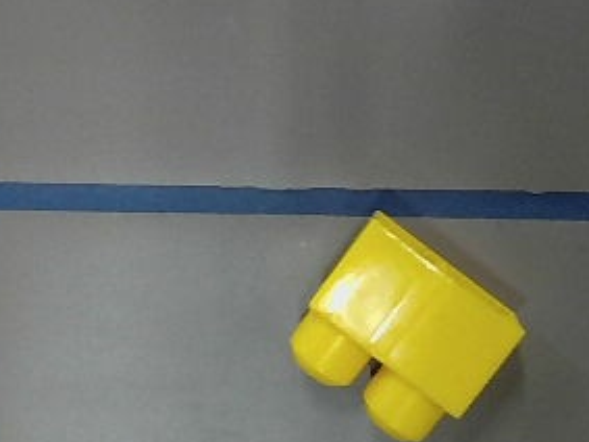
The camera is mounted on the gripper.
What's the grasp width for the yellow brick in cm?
6.3
